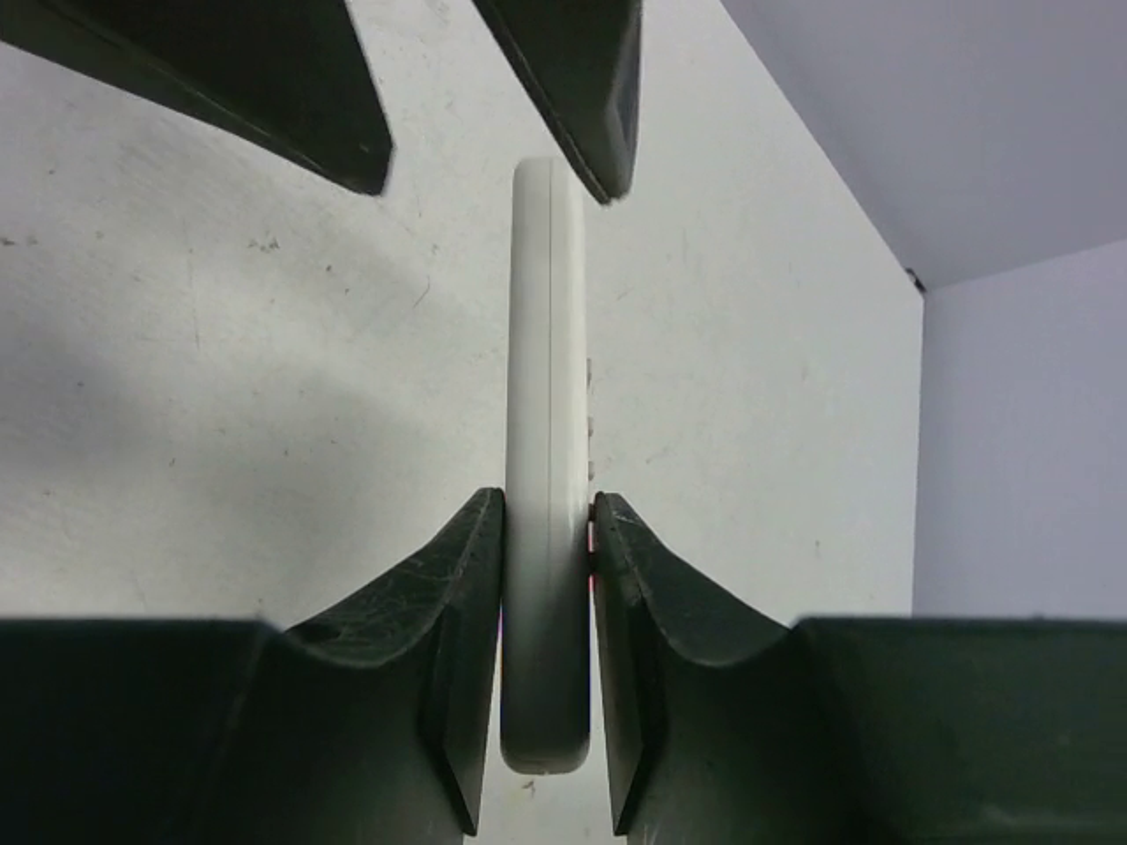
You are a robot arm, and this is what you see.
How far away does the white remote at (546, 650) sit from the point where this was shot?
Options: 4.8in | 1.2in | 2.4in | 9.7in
4.8in
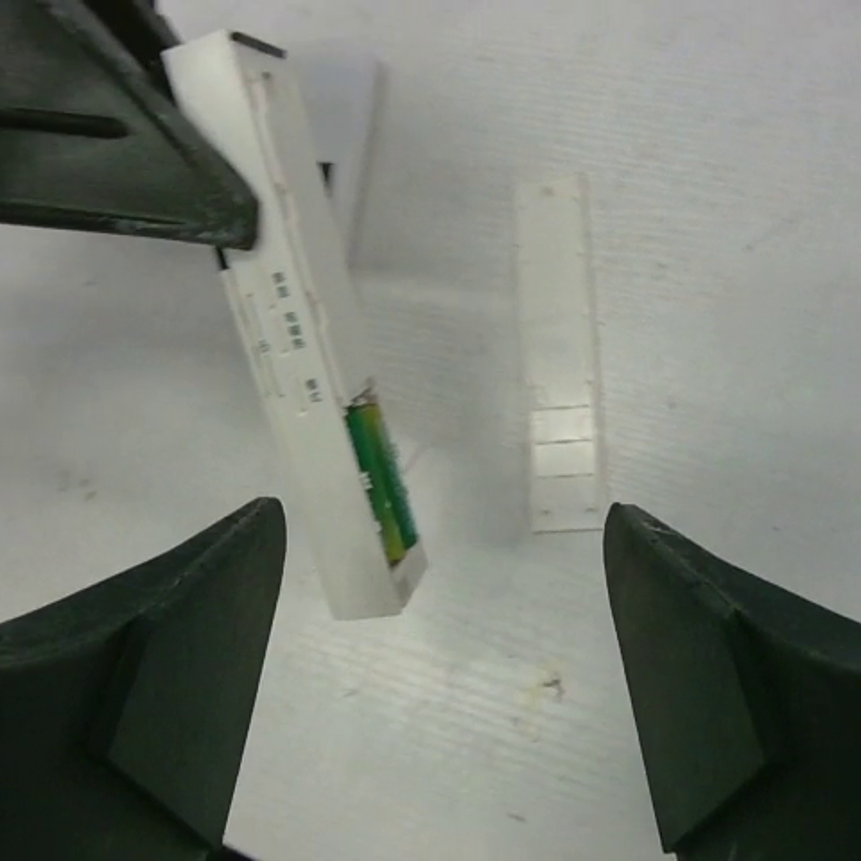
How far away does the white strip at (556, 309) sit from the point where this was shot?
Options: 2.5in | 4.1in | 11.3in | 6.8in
11.3in
